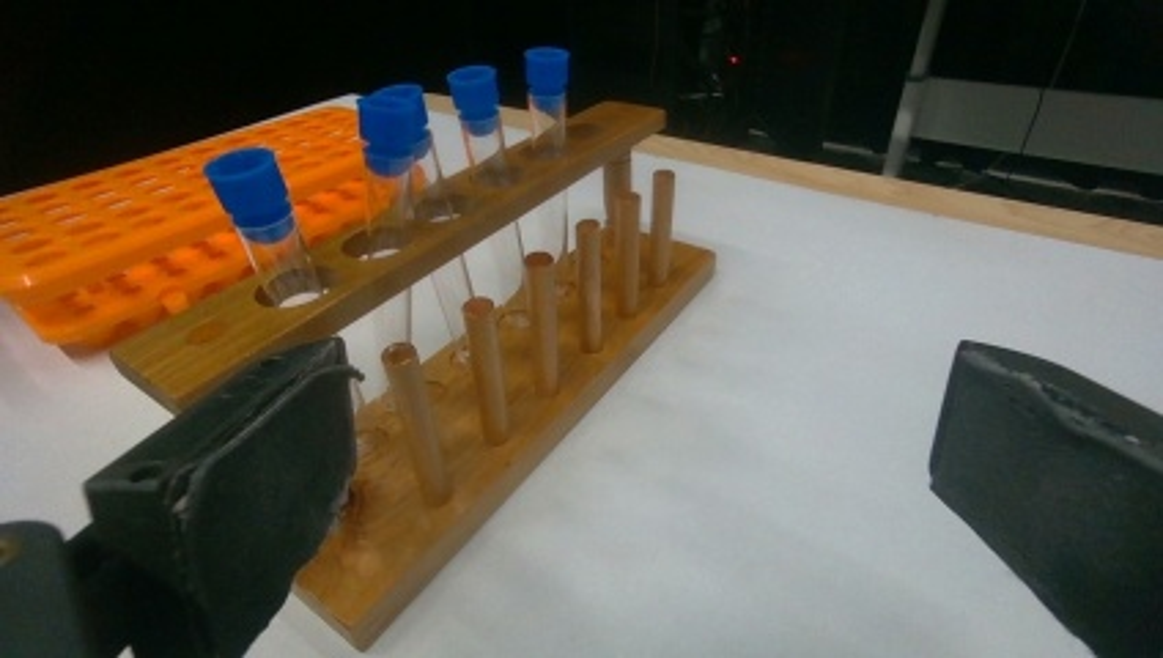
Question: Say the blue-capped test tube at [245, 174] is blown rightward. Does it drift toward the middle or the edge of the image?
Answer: the middle

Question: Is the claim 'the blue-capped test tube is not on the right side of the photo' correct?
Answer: yes

